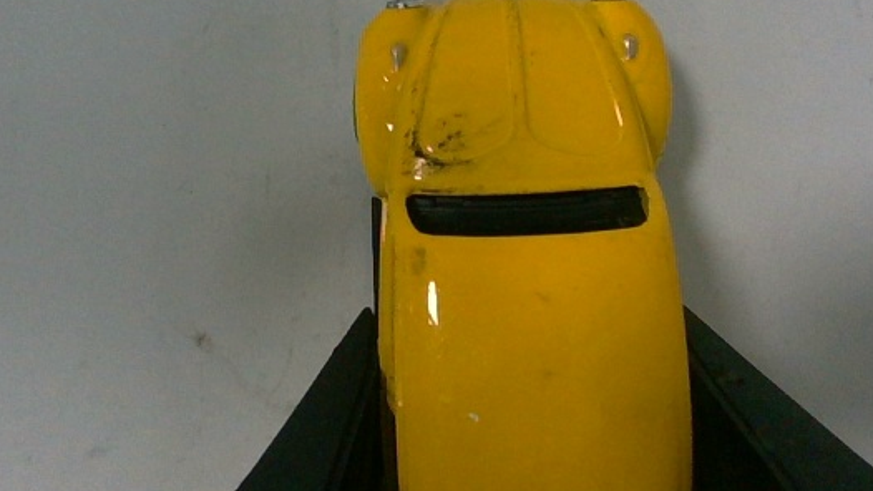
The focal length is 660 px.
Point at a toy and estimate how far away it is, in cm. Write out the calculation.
Pixel: (513, 113)
Edges: (378, 288), (675, 271)
Size in pixels = √((675 − 378)² + (288 − 271)²) = 297 px
Actual size ≈ 3.7 cm
Depth = focal length × actual size ÷ size in pixels = 660 × 3.7 ÷ 297 = 8.2 cm
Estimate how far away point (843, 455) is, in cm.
6.7
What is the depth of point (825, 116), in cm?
12.5
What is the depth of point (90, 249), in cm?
11.6
